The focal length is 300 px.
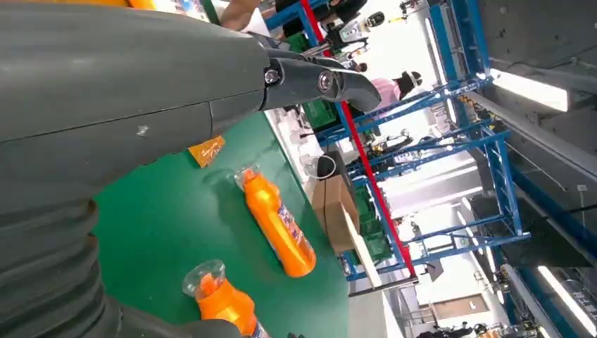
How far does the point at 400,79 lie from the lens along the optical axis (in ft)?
8.881

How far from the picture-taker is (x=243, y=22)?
2.856 feet

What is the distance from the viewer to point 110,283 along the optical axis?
0.319 metres
